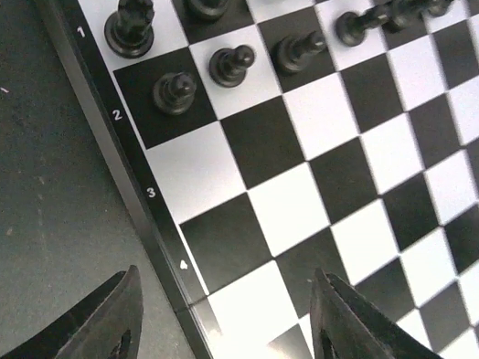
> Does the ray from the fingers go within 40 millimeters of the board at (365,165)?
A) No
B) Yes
A)
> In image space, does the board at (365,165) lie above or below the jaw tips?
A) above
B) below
A)
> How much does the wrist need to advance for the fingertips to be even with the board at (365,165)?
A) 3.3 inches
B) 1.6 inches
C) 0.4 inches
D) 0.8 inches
A)
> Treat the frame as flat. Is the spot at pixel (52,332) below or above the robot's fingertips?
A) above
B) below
B)
